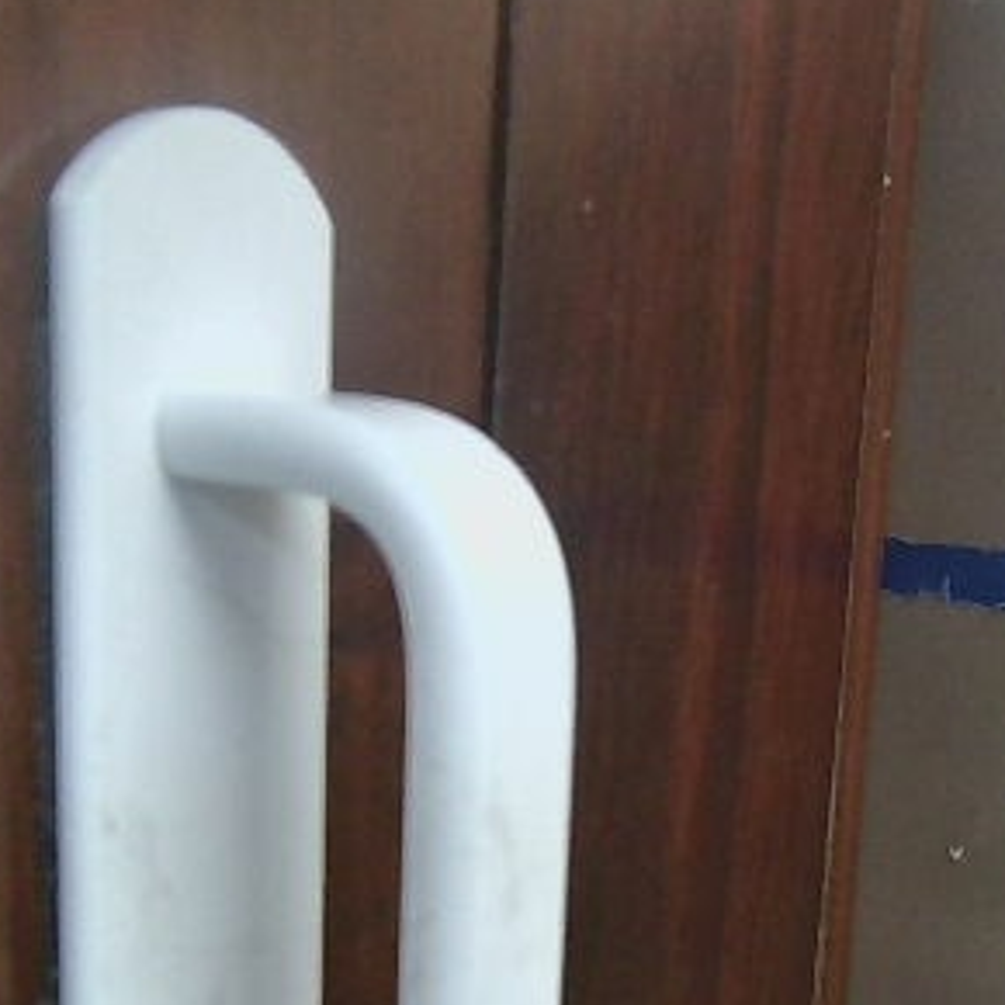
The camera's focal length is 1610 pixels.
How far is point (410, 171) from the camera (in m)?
0.156
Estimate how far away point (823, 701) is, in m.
0.262
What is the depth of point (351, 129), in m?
0.148
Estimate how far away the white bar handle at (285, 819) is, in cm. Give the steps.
Actual span ≈ 4.1 cm
Endpoints: (61, 822), (567, 817)
Span in pixels = √((567 - 61)² + (822 - 817)²) = 506 px
Distance = focal length × actual span / span in pixels = 1610 × 4.1 / 506 = 13.0 cm
